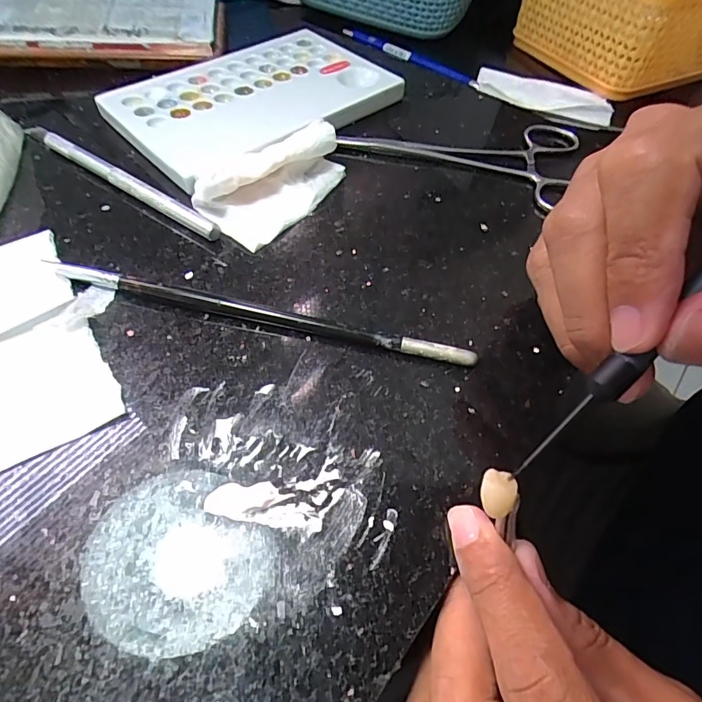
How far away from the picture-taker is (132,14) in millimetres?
298

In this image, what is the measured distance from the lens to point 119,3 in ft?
0.997

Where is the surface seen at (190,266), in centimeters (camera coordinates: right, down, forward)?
(-6.9, -3.6, 19.1)

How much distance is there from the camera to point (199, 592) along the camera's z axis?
122 mm

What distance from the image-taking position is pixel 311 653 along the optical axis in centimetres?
11.5

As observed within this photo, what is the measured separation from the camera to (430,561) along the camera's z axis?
0.424ft

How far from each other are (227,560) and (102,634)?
0.034m

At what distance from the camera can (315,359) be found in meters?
0.167

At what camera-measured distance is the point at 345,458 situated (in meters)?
0.146

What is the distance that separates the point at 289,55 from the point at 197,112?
0.282 ft

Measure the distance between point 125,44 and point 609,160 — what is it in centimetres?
30.2

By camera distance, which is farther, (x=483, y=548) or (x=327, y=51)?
(x=327, y=51)

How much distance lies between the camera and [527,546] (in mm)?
124

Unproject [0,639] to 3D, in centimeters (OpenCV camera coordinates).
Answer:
(-8.9, 7.4, 11.3)

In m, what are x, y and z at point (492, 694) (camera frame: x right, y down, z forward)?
(0.034, 0.083, 0.107)

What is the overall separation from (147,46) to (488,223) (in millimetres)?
242

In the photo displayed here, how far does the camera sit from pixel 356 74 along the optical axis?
0.274 metres

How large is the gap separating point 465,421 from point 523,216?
0.120 metres

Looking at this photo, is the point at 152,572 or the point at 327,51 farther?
the point at 327,51

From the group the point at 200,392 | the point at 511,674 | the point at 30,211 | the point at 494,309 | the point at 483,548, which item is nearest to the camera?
the point at 511,674

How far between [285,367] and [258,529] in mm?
57

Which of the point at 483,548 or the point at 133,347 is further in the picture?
the point at 133,347

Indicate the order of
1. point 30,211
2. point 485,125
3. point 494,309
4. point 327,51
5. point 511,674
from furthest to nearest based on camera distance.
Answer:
point 485,125, point 327,51, point 30,211, point 494,309, point 511,674
